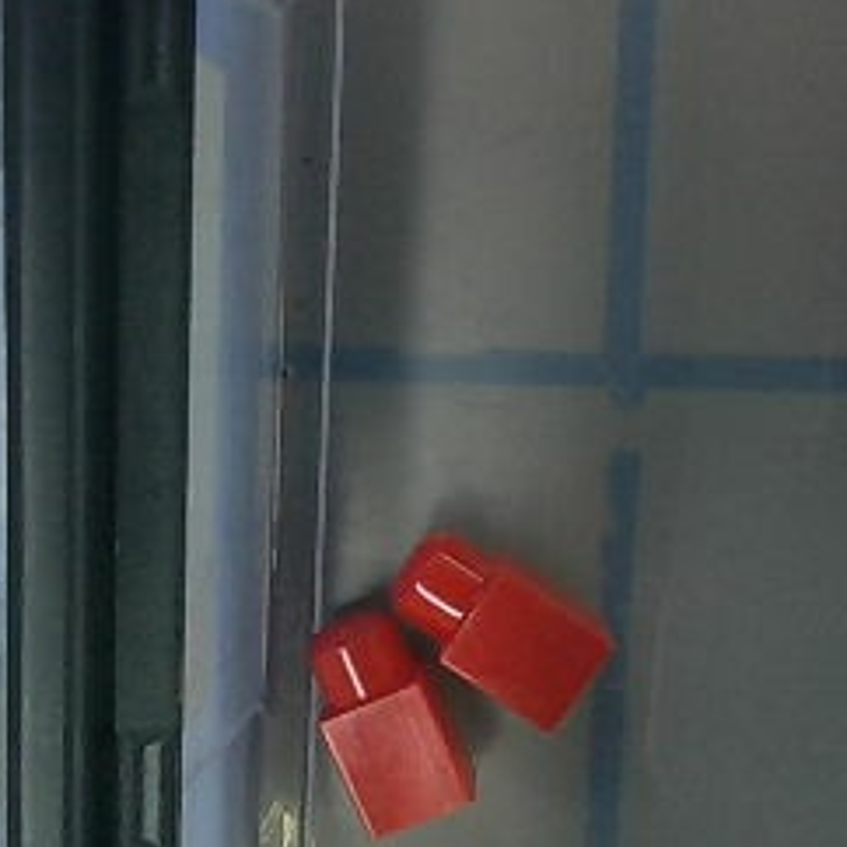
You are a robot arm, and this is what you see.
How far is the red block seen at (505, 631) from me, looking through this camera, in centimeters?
About 42.5 cm from the camera.
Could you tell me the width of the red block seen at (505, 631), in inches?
roughly 1.3 in
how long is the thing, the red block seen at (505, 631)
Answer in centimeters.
close to 5.6 cm
